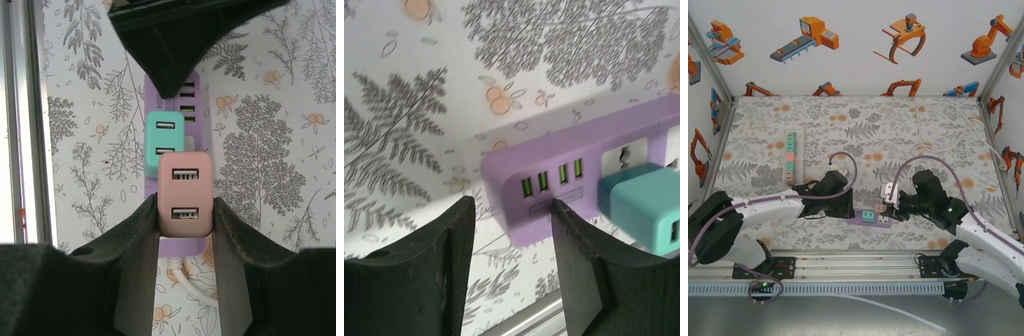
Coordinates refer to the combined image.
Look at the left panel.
real distance the pink plug at x=185, y=195 to the surface at x=71, y=94: 19 cm
which nearer the pink plug at x=185, y=195 or the surface at x=62, y=70: the pink plug at x=185, y=195
distance the surface at x=148, y=85 to the surface at x=239, y=135: 10 cm
the surface at x=71, y=94/the surface at x=152, y=73 farther from lens: the surface at x=71, y=94
the surface at x=148, y=85 distance from lens: 23 cm
